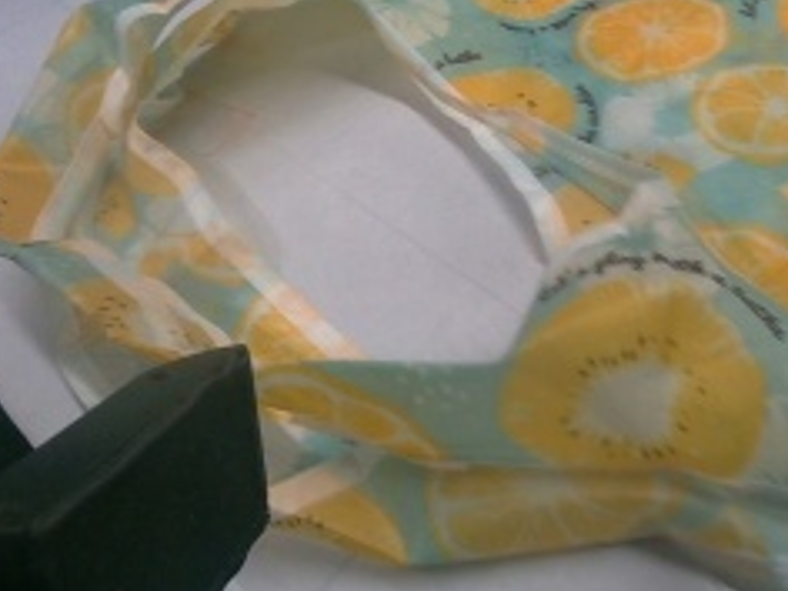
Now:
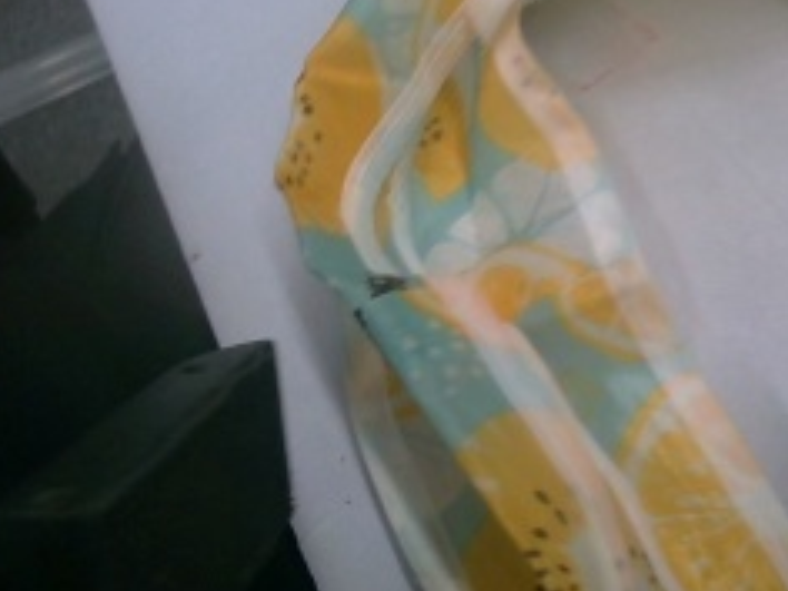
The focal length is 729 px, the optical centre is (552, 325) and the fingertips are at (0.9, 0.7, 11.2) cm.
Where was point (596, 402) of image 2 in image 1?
[219, 311]
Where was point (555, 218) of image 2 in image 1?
[176, 216]
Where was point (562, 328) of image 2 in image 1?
[190, 275]
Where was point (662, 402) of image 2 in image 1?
[261, 301]
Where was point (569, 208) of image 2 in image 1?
[182, 208]
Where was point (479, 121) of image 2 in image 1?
[129, 182]
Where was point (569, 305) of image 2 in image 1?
[189, 259]
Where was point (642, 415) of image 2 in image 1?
[249, 311]
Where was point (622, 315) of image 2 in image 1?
[223, 256]
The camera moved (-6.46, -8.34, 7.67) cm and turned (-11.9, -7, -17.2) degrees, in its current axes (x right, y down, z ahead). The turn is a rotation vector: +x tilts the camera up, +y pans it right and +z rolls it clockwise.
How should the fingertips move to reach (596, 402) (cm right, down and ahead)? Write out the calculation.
In image 1: (219, 311)
Lens distortion: small
Corrected for the turn = (219, 311) rotated by (11.9, 7, 17.2) degrees = (351, 78)
Parallax in y = 78 - 402 = -324 px
Pixels from centre = 78 - 325 = -247 px
Depth = (focal length * move down - pixels from centre * move ahead) / parallax = (729 * (-8.34) - (-247) * 7.67) / (-324) = (-6079.86 - (-1894.49)) / (-324) = -4185.37 / (-324) = 12.9 cm
Right of the camera = (x - centre x) * depth / focal length = (596 - 552) * 12.9 / 729 = 0.8 cm
Down from the camera = (y - centre y) * depth / focal length = (402 - 325) * 12.9 / 729 = 1.4 cm
From the fingertips = (right, down, depth) - fingertips = (0.8, 1.4, 12.9) - (0.9, 0.7, 11.2) = (-0.1, 0.7, 1.7) cm
Between the fingers? maybe
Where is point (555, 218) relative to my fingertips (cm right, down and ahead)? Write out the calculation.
In image 1: (176, 216)
Lens distortion: small
Corrected for the turn = (176, 216) rotated by (11.9, 7, 17.2) degrees = (332, -32)
Parallax in y = -32 - 218 = -250 px
Pixels from centre = -32 - 325 = -357 px
Depth = (focal length * move down - pixels from centre * move ahead) / parallax = (729 * (-8.34) - (-357) * 7.67) / (-250) = (-6079.86 - (-2738.19)) / (-250) = -3341.67 / (-250) = 13.4 cm
Right of the camera = (x - centre x) * depth / focal length = (555 - 552) * 13.4 / 729 = 0.1 cm
Down from the camera = (y - centre y) * depth / focal length = (218 - 325) * 13.4 / 729 = -2.0 cm
From the fingertips = (right, down, depth) - fingertips = (0.1, -2.0, 13.4) - (0.9, 0.7, 11.2) = (-0.8, -2.7, 2.2) cm
Between the fingers? no
